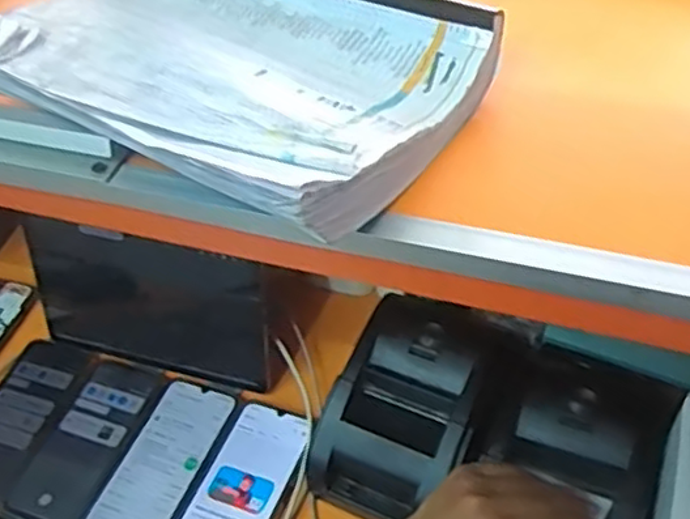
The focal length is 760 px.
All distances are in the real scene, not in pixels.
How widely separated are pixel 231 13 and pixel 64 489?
44.3 cm

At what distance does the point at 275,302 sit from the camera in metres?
0.767

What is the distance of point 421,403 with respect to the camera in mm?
607

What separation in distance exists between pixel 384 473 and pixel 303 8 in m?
0.360

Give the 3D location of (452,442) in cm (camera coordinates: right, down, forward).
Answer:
(8.4, 14.2, 57.9)

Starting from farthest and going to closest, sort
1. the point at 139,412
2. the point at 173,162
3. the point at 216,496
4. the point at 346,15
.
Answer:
1. the point at 139,412
2. the point at 216,496
3. the point at 346,15
4. the point at 173,162

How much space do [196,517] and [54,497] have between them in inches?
5.45

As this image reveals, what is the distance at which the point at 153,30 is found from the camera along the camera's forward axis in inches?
20.76

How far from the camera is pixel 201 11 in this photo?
0.547 meters

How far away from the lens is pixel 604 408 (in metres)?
0.561

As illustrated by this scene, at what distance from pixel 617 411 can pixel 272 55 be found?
35.6 centimetres

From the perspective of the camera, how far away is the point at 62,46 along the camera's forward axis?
500 millimetres

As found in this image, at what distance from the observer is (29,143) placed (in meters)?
0.497

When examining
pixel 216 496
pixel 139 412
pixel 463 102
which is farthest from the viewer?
pixel 139 412

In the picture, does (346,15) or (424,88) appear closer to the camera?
(424,88)

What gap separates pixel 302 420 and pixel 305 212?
14.96 inches

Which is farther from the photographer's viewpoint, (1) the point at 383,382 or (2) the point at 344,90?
(1) the point at 383,382

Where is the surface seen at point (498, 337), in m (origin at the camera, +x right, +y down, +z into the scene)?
(0.124, 0.063, 0.604)

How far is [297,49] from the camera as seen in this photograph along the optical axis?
19.90 inches

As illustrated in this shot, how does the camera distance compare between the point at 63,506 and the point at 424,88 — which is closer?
the point at 424,88

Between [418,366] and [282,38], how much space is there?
27.1cm

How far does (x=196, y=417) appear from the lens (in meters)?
0.720

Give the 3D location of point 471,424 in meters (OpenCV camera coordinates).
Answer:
(0.099, 0.129, 0.584)
